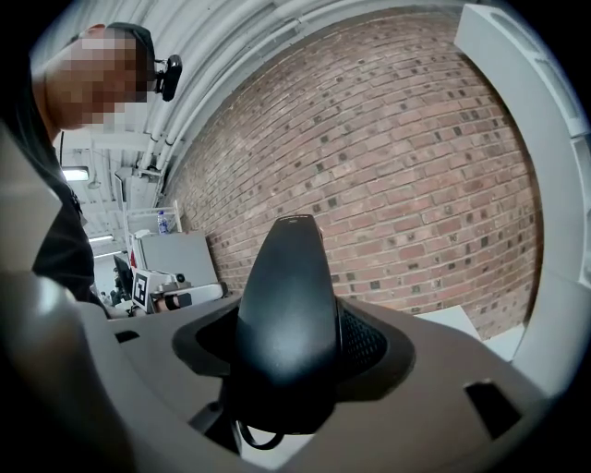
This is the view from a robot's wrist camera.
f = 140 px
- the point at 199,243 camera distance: 1.016m
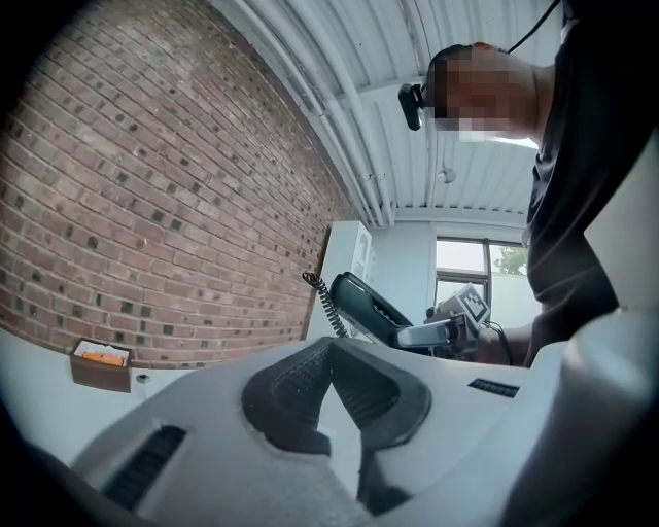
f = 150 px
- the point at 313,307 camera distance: 1.241m
